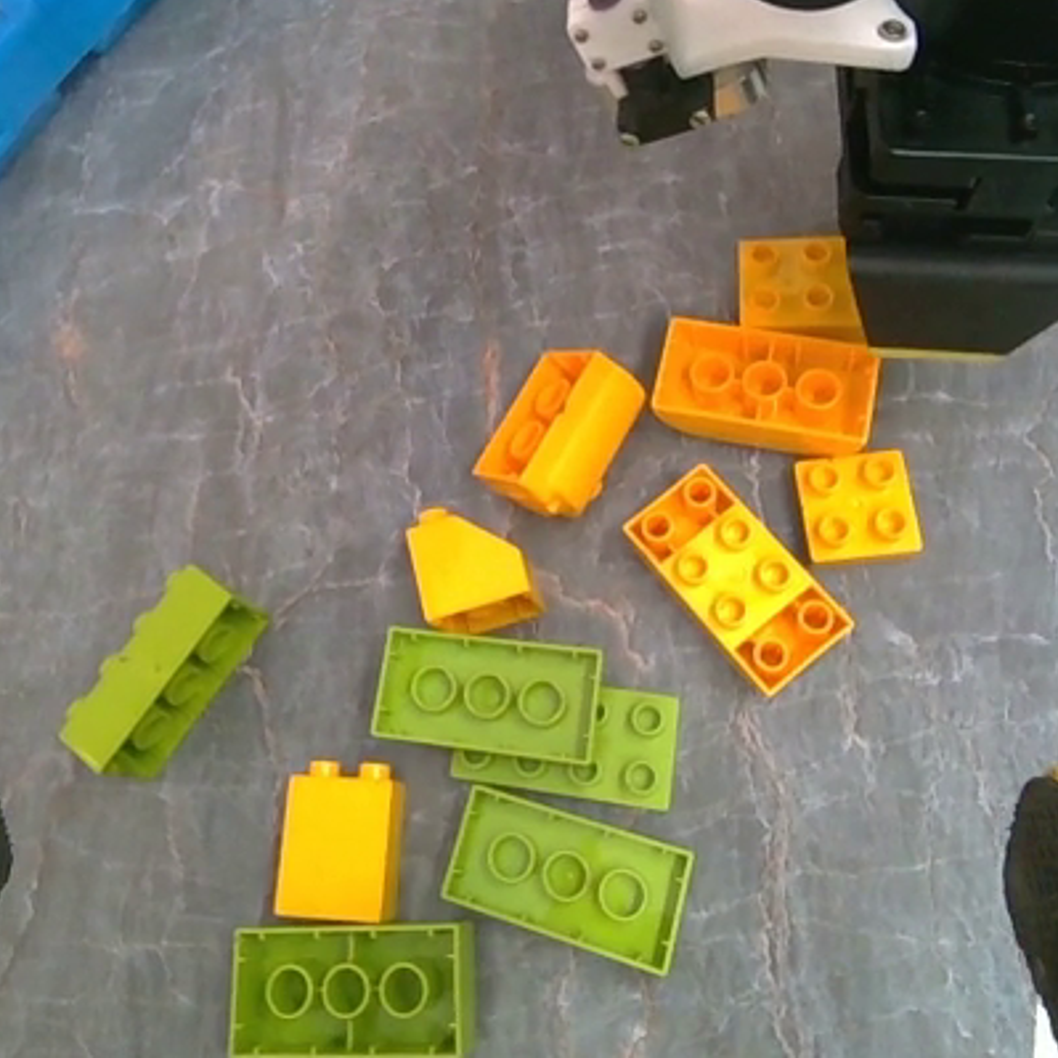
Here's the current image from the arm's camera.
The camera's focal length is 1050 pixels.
[request] Planning a pinch grasp on the orange block: how wide is it?
1. 0.019 m
2. 0.010 m
3. 0.035 m
4. 0.063 m
[reply] 3
